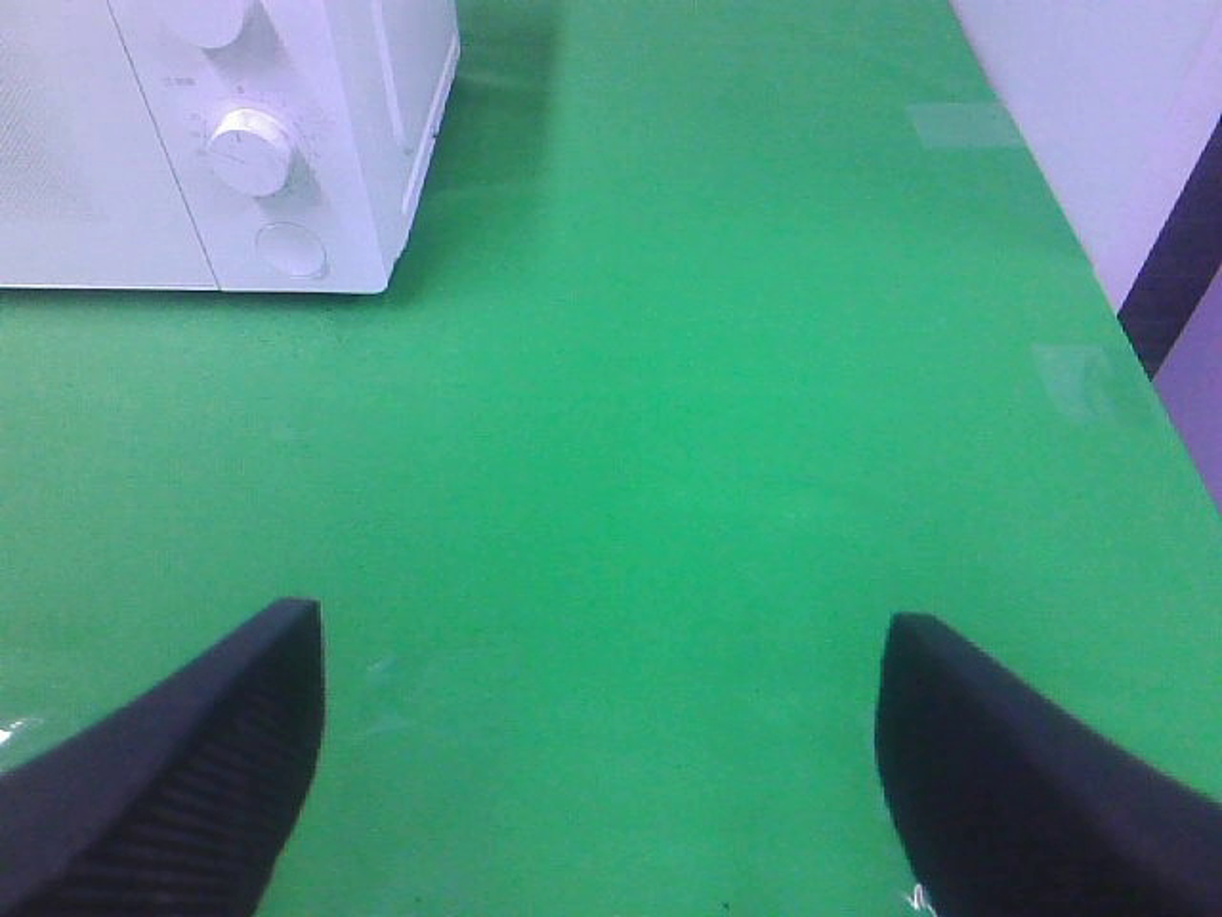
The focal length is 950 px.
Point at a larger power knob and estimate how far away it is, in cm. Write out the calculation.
Location: (252, 153)
Edges: (230, 186), (275, 119)
Size in the image = sqrt((275 - 230)^2 + (186 - 119)^2) = 81 px
Actual size: about 3.9 cm
Distance from the camera = focal length * actual size / size in the image = 950 * 3.9 / 81 = 45.7 cm
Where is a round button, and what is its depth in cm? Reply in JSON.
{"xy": [287, 247], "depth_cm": 50.7}
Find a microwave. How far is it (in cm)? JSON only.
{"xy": [197, 144], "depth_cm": 46.5}
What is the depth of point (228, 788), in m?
0.085
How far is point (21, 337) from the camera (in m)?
0.526
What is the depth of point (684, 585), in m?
0.411
